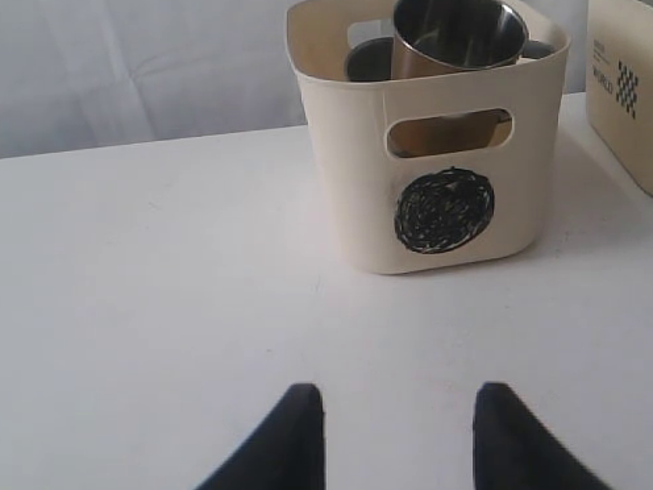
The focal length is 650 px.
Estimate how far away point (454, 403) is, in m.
0.39
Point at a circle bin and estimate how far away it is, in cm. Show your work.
Location: (353, 167)
Opposite edges: (312, 141), (559, 108)
Size in the image = sqrt((559 - 312)**2 + (141 - 108)**2) = 249 px
Actual size ~ 17.2 cm
Distance = focal length * actual size / size in the image = 650 * 17.2 / 249 = 44.9 cm
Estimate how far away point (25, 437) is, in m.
0.39
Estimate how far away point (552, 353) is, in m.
0.42
